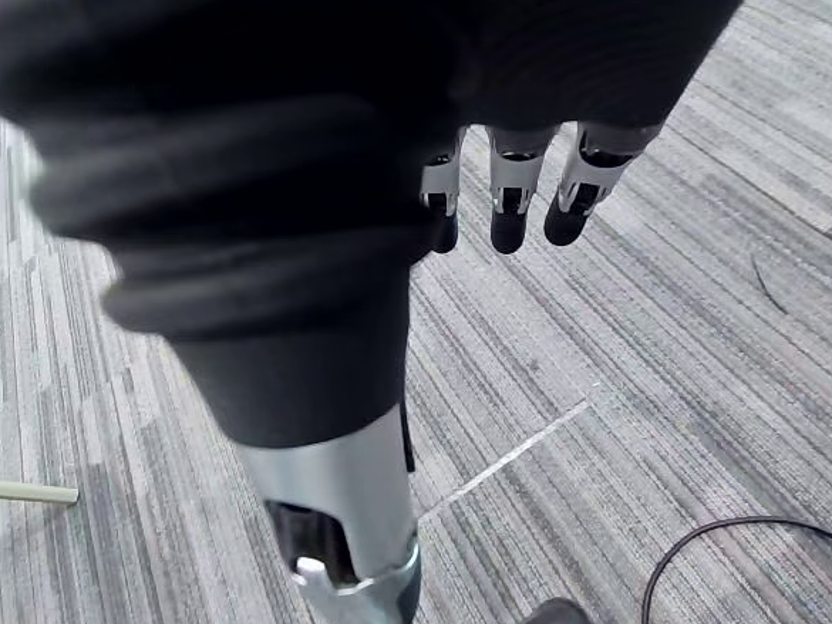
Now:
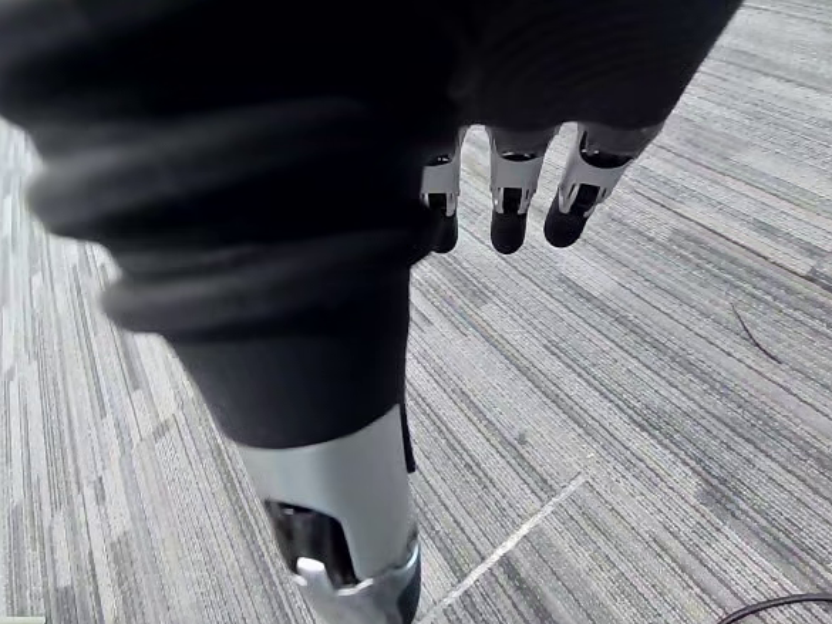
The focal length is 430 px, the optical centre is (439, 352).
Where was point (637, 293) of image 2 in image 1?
[662, 235]
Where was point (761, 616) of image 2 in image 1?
[729, 529]
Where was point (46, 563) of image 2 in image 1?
[77, 443]
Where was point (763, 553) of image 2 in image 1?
[739, 479]
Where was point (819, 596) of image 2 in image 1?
[784, 518]
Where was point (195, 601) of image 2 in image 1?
[223, 483]
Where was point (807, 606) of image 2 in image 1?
[771, 525]
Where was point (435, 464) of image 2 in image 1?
[451, 381]
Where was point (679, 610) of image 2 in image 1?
[657, 519]
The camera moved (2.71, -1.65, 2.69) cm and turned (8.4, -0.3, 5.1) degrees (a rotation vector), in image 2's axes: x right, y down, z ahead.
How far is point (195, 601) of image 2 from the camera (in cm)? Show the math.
Match in image 1: (223, 483)
Lens distortion: small
Without the rotation = (223, 483) rotated by (-8.4, 0.3, -5.1) degrees = (229, 575)
Disparity in x = 229 - 195 = 34 px
Pixels from centre = 229 - 439 = -210 px
Depth = (focal length * move right - pixels from centre * move ahead) / disparity = (430 * 2.71 - (-210) * 2.69) / 34 = (1165.3 - (-564.9)) / 34 = 1730.2 / 34 = 50.9 cm
